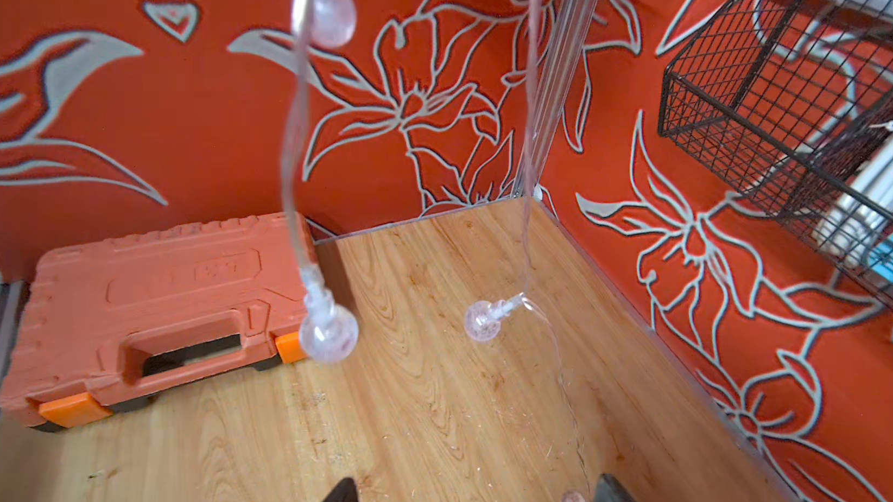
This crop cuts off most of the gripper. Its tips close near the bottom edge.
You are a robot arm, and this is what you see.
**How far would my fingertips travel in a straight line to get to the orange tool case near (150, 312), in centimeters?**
Approximately 43.7 cm.

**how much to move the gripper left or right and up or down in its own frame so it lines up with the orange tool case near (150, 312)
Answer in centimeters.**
Left by 33.8 cm and down by 10.1 cm.

